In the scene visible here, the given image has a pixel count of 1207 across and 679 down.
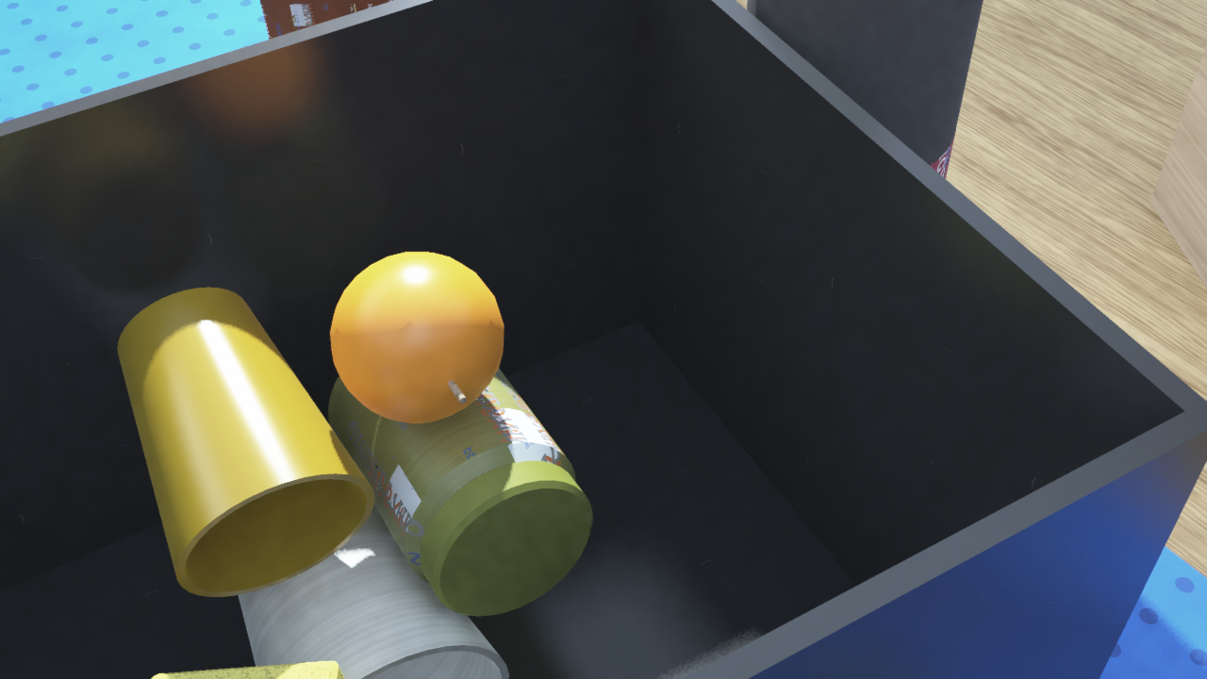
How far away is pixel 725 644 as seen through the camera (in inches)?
21.75

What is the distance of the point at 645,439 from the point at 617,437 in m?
0.01

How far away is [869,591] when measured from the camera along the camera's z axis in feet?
1.04

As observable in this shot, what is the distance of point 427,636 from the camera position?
1.522 ft

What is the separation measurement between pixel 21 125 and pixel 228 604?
0.737ft

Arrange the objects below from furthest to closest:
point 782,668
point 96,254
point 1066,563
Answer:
1. point 96,254
2. point 1066,563
3. point 782,668

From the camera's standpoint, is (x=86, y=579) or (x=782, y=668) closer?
(x=782, y=668)

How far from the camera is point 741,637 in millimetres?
554

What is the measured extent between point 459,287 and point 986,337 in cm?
17.3

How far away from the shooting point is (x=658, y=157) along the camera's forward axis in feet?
1.92

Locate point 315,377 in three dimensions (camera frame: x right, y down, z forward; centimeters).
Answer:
(-12.8, 1.7, 59.1)

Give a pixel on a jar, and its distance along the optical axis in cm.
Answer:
(471, 497), 45.9 cm

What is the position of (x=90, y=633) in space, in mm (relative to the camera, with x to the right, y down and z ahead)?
(-216, 124, 563)

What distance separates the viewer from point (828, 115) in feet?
1.48

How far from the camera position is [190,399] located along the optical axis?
0.45 m

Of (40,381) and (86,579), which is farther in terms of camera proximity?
(86,579)

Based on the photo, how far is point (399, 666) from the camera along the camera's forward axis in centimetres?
53.6

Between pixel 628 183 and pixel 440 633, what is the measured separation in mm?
238
